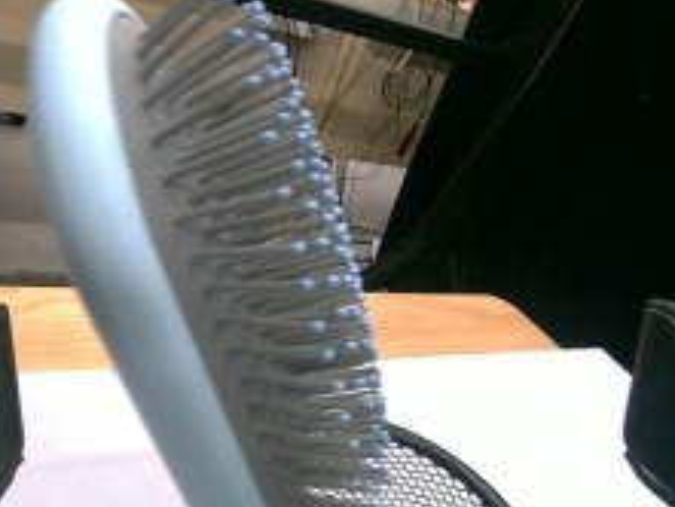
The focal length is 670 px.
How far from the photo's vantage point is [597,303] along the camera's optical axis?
143.1cm

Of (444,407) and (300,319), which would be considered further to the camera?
(444,407)

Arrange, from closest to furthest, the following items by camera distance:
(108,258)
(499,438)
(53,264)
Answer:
(108,258), (499,438), (53,264)

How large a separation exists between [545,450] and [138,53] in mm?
372

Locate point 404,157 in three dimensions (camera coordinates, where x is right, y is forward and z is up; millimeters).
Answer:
(166, 1769, 247)

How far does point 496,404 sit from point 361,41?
1220 mm

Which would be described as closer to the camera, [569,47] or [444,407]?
[444,407]

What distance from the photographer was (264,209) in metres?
0.097

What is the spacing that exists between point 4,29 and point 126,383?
1.268 meters

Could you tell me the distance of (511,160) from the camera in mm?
1413

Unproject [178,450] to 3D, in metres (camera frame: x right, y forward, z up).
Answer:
(-0.025, 0.101, -0.031)

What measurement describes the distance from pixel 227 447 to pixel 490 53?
1298 mm

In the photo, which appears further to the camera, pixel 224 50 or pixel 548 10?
pixel 548 10

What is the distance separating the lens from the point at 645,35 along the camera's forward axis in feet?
4.430

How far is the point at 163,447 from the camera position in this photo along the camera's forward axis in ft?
0.332

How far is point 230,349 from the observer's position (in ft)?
0.332

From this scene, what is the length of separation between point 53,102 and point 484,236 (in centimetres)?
146.7

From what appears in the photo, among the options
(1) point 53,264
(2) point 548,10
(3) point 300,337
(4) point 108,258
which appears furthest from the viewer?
(1) point 53,264

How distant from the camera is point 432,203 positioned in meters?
1.498

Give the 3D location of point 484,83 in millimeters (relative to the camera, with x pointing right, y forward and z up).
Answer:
(284, 1382, 335)

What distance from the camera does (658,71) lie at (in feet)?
4.503

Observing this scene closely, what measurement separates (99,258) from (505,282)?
1.565m

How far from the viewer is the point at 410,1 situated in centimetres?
150.8
